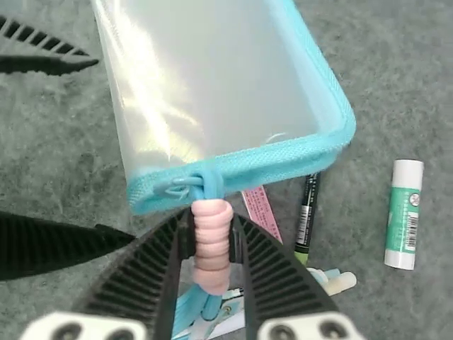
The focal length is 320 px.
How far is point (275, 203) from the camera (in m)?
0.242
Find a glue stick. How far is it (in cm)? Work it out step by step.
Position in the image: (408, 170)
Edge pixels: (398, 268), (408, 159)
Size in pixels = sqrt((408 - 398)^2 + (268 - 159)^2) = 109 px
Actual size ≈ 8.3 cm
Depth = focal length * actual size / size in pixels = 320 * 8.3 / 109 = 24.4 cm
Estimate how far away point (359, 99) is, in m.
0.264
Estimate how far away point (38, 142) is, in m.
0.222
